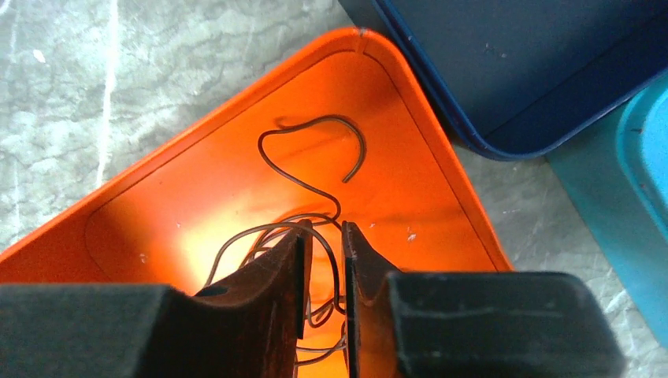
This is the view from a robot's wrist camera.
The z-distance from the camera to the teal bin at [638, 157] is eleven centimetres.
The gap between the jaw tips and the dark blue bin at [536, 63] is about twelve centimetres.
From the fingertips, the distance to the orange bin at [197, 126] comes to seven centimetres.
